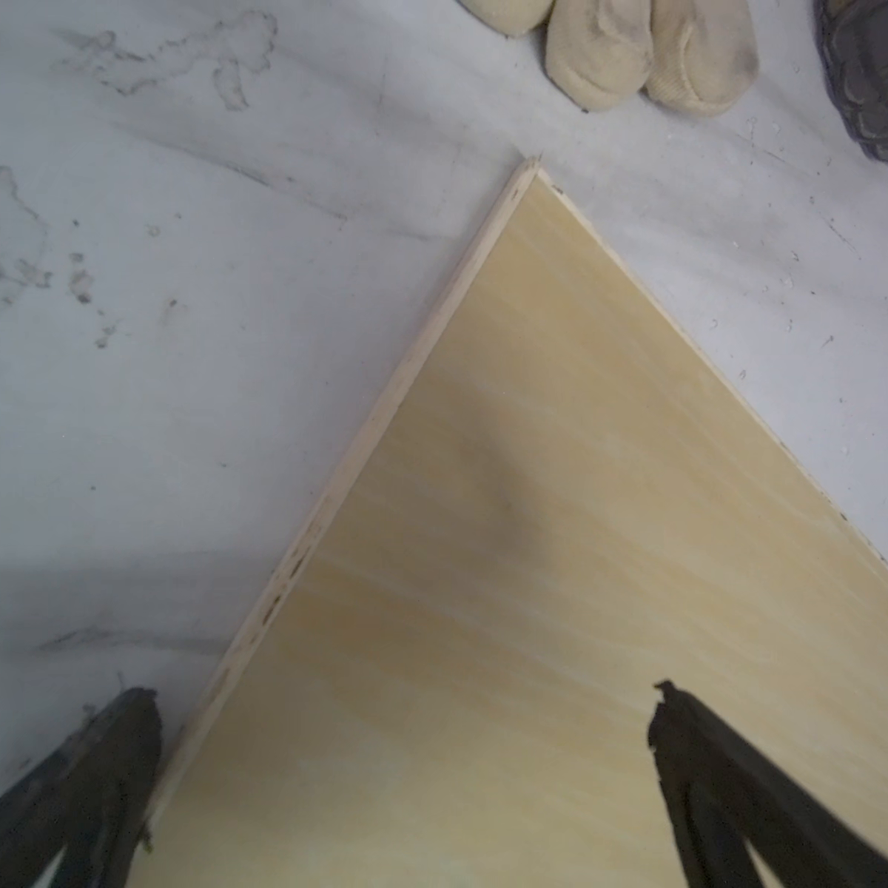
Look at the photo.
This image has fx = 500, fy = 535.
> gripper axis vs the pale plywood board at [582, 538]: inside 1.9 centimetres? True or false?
false
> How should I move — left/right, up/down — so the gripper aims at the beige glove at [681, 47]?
right: 7.5 centimetres, then up: 11.7 centimetres
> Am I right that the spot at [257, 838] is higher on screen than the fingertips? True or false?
false
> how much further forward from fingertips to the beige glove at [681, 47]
11.1 centimetres
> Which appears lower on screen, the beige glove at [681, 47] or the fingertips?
the fingertips
